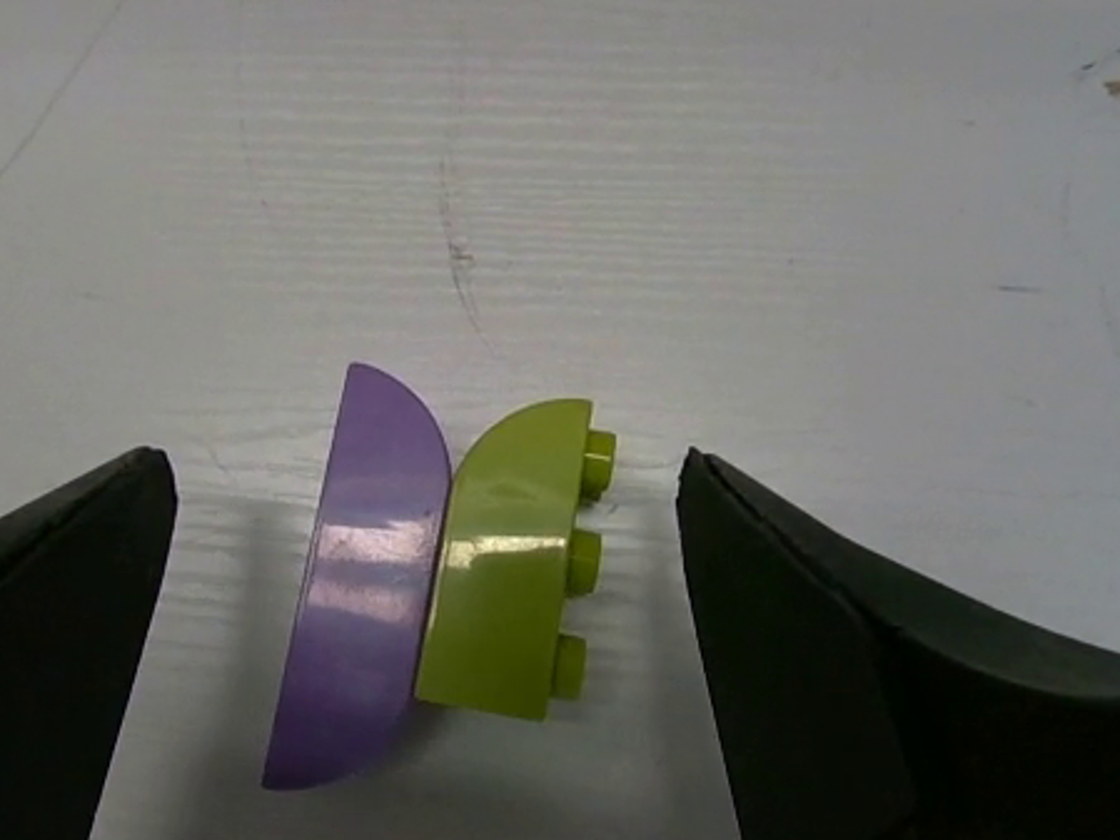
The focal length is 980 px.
Question: How far should the jaws open to grab the purple curved lego at pixel x=365, y=579?
Answer: I'd say 1.9 centimetres.

Question: Can you tell how far the purple curved lego at pixel x=365, y=579 is from the camera?
Answer: I'd estimate 14.4 centimetres.

Question: Determine the length of the purple curved lego at pixel x=365, y=579.
Answer: That's around 5.8 centimetres.

Question: Let me know the depth of the yellow-green curved lego at pixel x=515, y=564.
Answer: About 14.3 centimetres from the camera.

